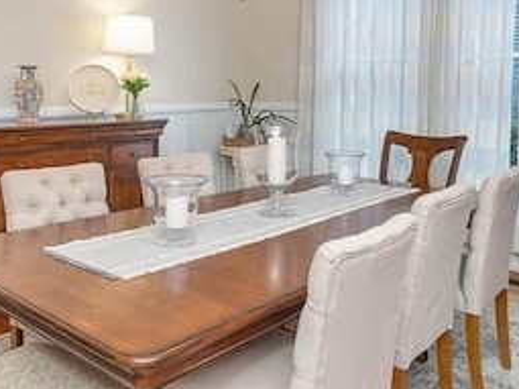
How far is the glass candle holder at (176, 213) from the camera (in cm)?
177.2
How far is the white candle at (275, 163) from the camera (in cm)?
217.8
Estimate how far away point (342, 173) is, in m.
2.67
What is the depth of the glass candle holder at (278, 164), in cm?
218.6
